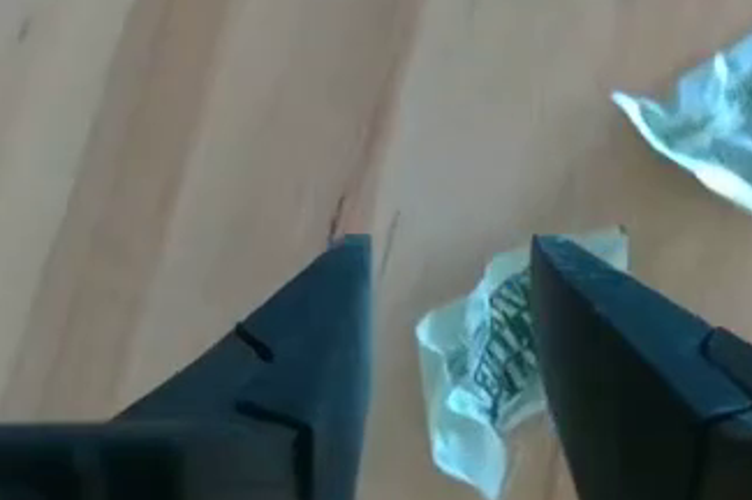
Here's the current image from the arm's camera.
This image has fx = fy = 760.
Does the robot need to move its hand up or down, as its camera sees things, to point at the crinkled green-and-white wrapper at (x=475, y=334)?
Down.

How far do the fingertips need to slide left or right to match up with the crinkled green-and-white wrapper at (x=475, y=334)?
Just about 0.4 cm to the right.

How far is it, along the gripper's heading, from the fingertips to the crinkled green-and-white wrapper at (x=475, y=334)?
Approx. 2.2 cm.

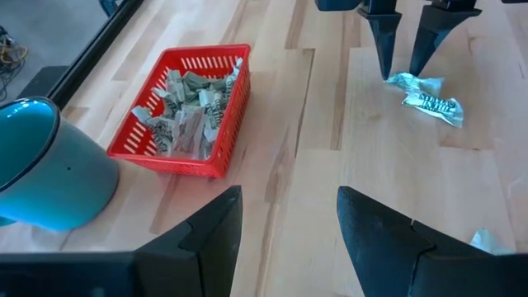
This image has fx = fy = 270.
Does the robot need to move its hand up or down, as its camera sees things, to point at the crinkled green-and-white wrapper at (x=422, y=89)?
Up.

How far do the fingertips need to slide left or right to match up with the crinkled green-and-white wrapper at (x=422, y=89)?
Just about 14.9 cm to the right.

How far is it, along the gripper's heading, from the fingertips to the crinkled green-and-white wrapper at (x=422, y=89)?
Approx. 18.0 cm.

